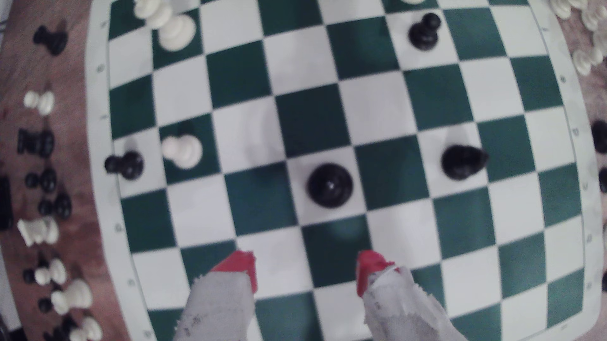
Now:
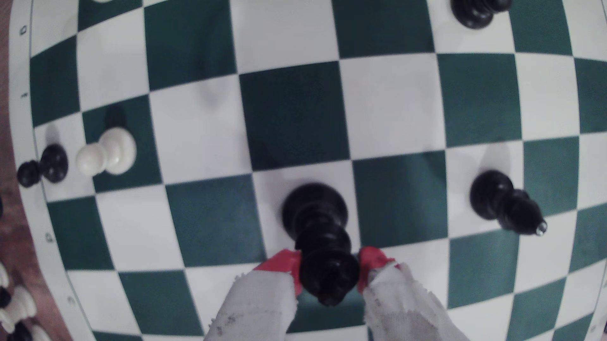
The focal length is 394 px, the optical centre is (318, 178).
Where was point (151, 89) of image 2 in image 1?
[213, 108]
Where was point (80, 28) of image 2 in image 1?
[155, 69]
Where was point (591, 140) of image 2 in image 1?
[536, 116]
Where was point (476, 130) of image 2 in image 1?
[437, 118]
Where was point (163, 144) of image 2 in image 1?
[223, 145]
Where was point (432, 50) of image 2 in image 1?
[399, 69]
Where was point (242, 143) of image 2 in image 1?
[278, 140]
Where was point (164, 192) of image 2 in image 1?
[223, 179]
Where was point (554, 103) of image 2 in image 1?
[496, 92]
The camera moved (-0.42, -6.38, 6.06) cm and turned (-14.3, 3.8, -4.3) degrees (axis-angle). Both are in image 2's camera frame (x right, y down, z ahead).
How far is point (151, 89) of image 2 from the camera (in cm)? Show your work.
Same point in image 1: (213, 108)
Lens distortion: too large to triangulate
Estimated depth ≈ 13.9 cm
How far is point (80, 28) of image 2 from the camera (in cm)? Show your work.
Same point in image 1: (155, 69)
Lens distortion: too large to triangulate
Estimated depth ≈ 13.1 cm
